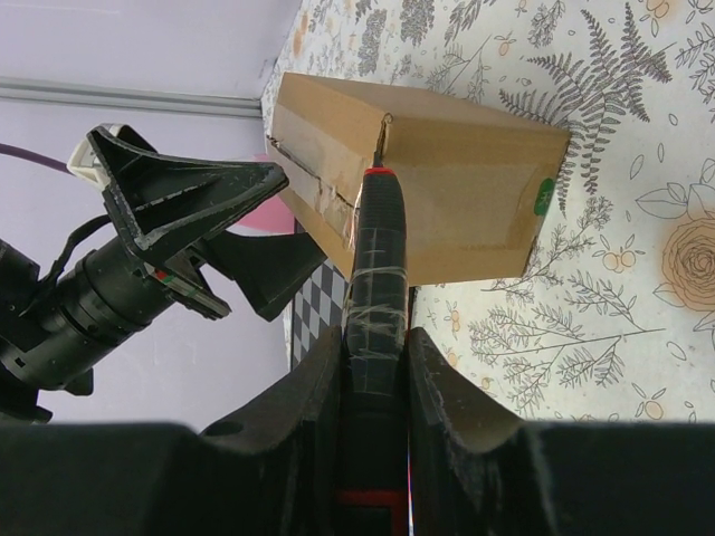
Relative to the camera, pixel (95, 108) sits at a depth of 0.912 metres.
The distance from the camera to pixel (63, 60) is 0.819 metres.
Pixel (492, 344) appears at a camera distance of 0.342 metres.
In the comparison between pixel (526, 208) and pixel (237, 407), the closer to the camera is pixel (526, 208).
